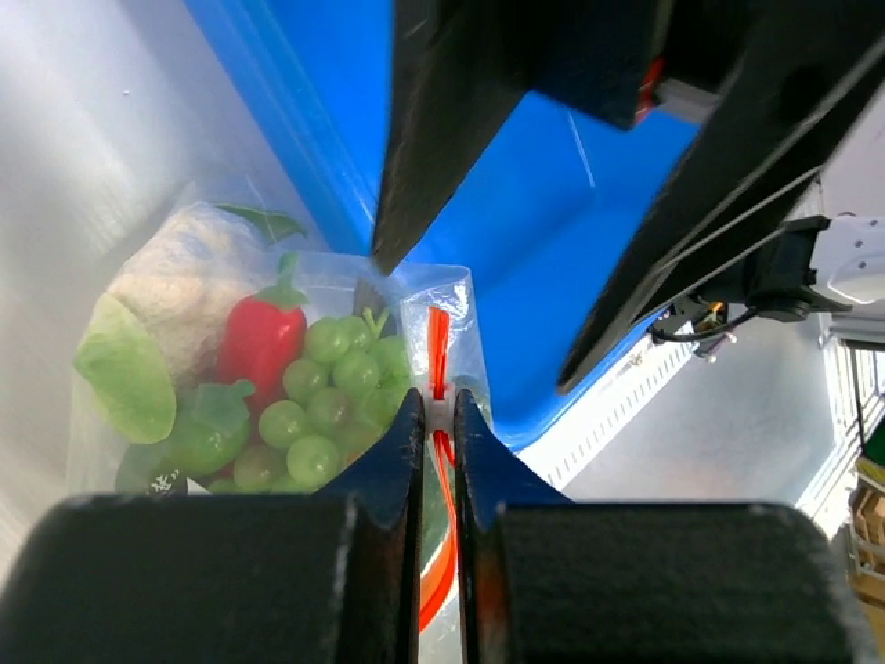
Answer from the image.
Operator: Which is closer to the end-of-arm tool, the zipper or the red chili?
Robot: The zipper
